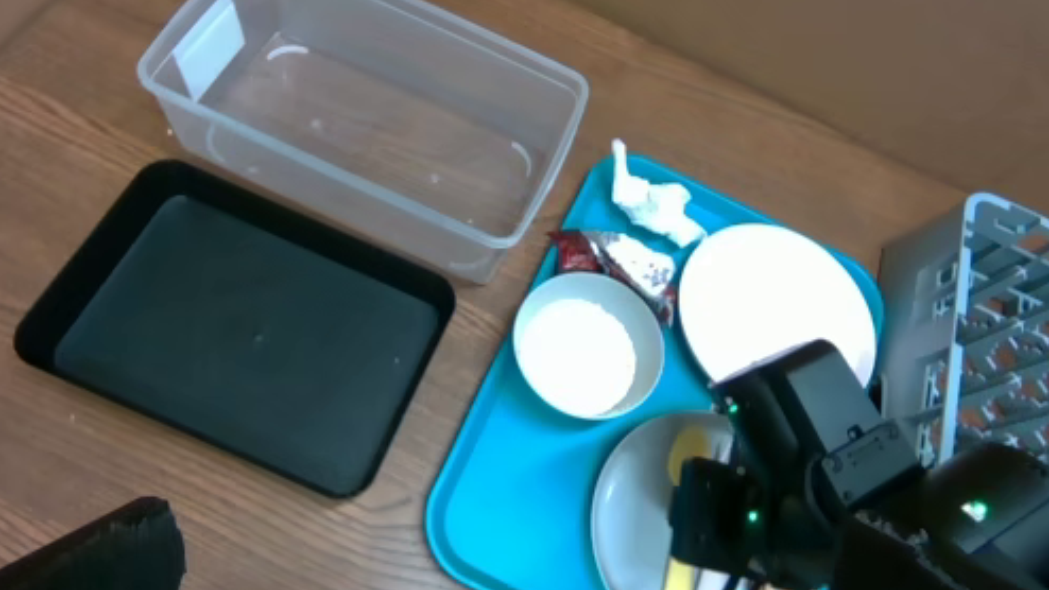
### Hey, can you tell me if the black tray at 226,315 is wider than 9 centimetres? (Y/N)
Y

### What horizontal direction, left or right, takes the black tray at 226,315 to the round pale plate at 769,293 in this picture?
right

